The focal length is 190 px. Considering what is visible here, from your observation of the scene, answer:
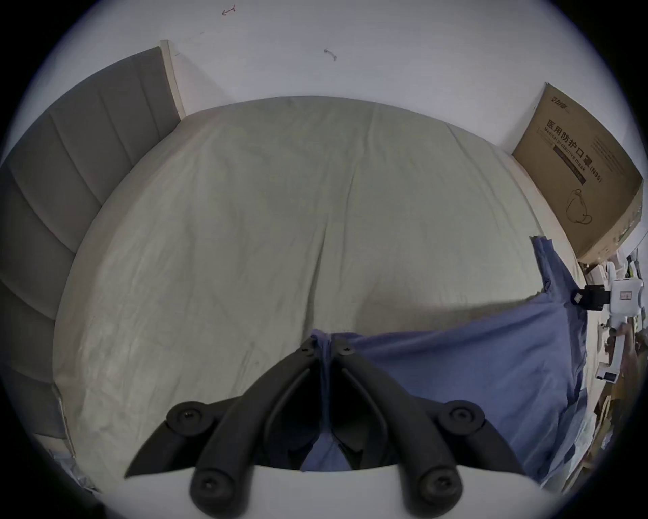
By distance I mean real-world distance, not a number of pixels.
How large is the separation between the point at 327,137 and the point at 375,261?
27.6 centimetres

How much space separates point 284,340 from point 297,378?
0.086 metres

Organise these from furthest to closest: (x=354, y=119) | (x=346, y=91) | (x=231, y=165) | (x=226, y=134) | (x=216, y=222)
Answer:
1. (x=346, y=91)
2. (x=354, y=119)
3. (x=226, y=134)
4. (x=231, y=165)
5. (x=216, y=222)

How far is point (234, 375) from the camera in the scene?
0.438 feet

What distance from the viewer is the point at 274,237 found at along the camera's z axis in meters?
0.202

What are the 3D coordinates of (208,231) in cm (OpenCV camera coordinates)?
(-14.0, -3.5, 20.3)

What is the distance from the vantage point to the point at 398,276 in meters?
0.186

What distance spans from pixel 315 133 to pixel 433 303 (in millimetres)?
358

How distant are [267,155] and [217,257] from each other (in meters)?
0.201

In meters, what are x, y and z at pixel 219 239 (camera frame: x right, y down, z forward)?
(-0.121, -0.025, 0.199)

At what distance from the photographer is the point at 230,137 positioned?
1.082ft

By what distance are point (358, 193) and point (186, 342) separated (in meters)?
0.264

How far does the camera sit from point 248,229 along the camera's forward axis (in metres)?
0.206

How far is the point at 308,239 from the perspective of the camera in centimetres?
20.2

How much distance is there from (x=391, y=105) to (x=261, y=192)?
0.625 metres

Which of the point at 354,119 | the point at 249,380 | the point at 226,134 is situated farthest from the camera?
the point at 354,119

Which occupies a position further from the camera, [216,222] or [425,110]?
[425,110]

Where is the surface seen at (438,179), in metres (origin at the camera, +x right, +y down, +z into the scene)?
(0.200, -0.143, 0.280)

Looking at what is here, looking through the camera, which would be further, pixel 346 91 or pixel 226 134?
pixel 346 91

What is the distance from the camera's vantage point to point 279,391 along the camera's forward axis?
61 millimetres

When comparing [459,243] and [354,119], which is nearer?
[459,243]

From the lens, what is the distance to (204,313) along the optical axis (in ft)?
0.517

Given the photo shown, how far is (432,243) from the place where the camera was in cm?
21.0
